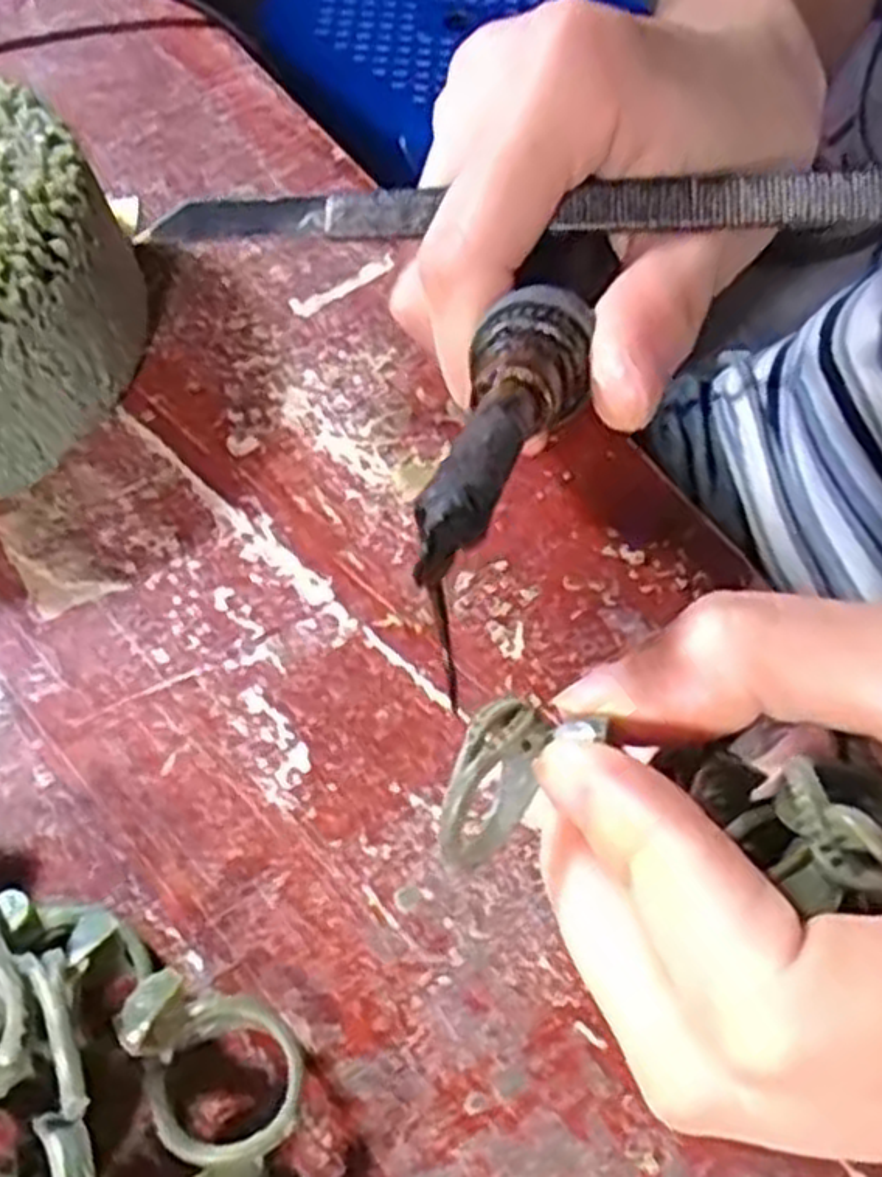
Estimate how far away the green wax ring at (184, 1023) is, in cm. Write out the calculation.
Endpoints: (209, 989), (209, 1176)
Real size ≈ 2.9 cm
Size in the image = 1176 - 989 = 187 px
Focal length ≈ 1050 px
Depth = focal length × real size / size in the image = 1050 × 2.9 / 187 = 16.3 cm
